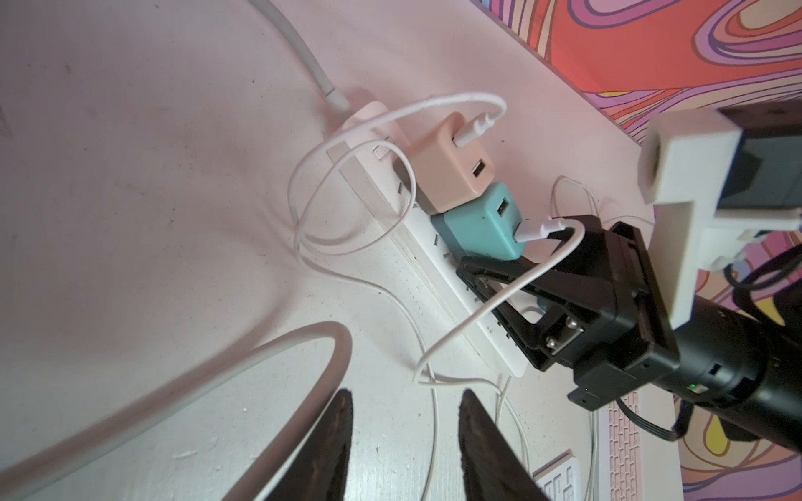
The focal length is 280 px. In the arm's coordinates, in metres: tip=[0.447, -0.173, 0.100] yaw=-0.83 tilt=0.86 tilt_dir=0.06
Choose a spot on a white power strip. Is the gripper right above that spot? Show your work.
White power strip: at (433, 261)
Going straight down, the gripper lands at: (318, 360)
Error right in the picture ≈ 0.067 m
Error up in the picture ≈ 0.055 m
Picture right, in the arm's axes = (cos(yaw), sin(yaw)) = (cos(-0.83), sin(-0.83)) = (0.675, -0.738)
Picture up, in the arm's axes = (-sin(yaw), cos(yaw)) = (0.738, 0.675)
Move = error right × picture right + error up × picture up = 0.067 × (0.675, -0.738) + 0.055 × (0.738, 0.675) = (0.086, -0.012) m
Goal = tip + move = (0.447, -0.173) + (0.086, -0.012) = (0.533, -0.185) m
Length of the move = √(0.086² + (-0.012)²) = 0.087 m
Lined up (within 0.02 m)? 0.087 ≥ 0.02, so no
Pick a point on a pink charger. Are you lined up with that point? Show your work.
Pink charger: at (447, 169)
Going straight down, the gripper lands at: (318, 360)
Error right in the picture ≈ 0.043 m
Error up in the picture ≈ 0.096 m
Picture right, in the arm's axes = (cos(yaw), sin(yaw)) = (cos(-0.83), sin(-0.83)) = (0.675, -0.738)
Picture up, in the arm's axes = (-sin(yaw), cos(yaw)) = (0.738, 0.675)
Move = error right × picture right + error up × picture up = 0.043 × (0.675, -0.738) + 0.096 × (0.738, 0.675) = (0.100, 0.033) m
Goal = tip + move = (0.447, -0.173) + (0.100, 0.033) = (0.547, -0.140) m
Length of the move = √(0.100² + 0.033²) = 0.105 m
Lined up (within 0.02 m)? 0.105 ≥ 0.02, so no
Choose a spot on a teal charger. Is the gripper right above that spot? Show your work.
Teal charger: at (477, 230)
Going straight down, the gripper lands at: (318, 360)
Error right in the picture ≈ 0.072 m
Error up in the picture ≈ 0.070 m
Picture right, in the arm's axes = (cos(yaw), sin(yaw)) = (cos(-0.83), sin(-0.83)) = (0.675, -0.738)
Picture up, in the arm's axes = (-sin(yaw), cos(yaw)) = (0.738, 0.675)
Move = error right × picture right + error up × picture up = 0.072 × (0.675, -0.738) + 0.070 × (0.738, 0.675) = (0.100, -0.006) m
Goal = tip + move = (0.447, -0.173) + (0.100, -0.006) = (0.547, -0.179) m
Length of the move = √(0.100² + (-0.006)²) = 0.100 m
Lined up (within 0.02 m)? 0.100 ≥ 0.02, so no
